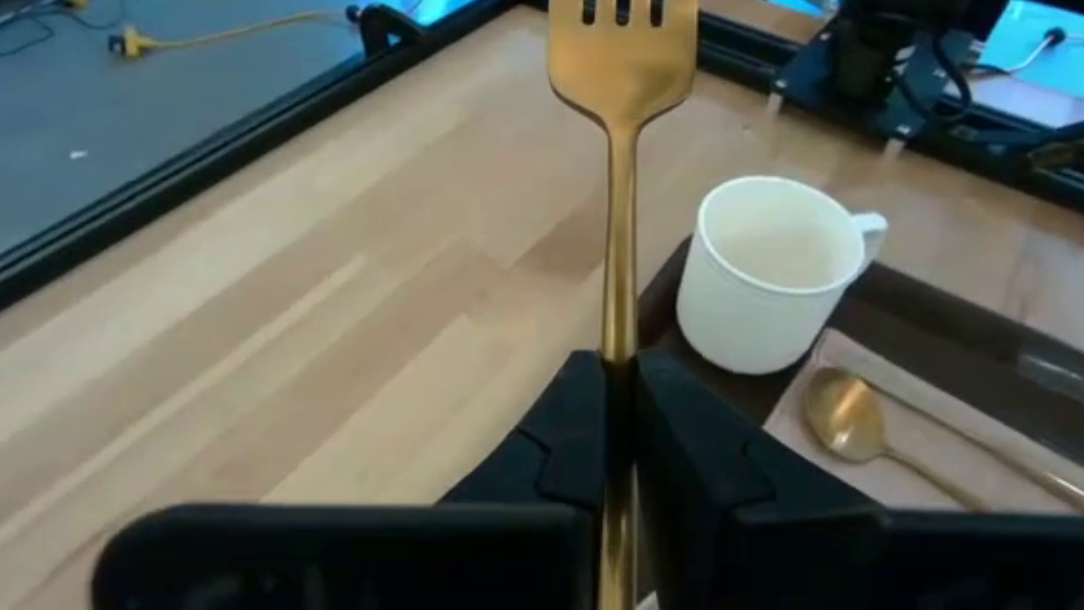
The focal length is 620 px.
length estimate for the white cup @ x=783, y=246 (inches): 4.4
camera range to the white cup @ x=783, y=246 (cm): 36.2
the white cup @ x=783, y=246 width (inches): 3.0
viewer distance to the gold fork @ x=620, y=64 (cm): 11.9
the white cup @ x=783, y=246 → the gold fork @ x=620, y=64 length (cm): 27.5
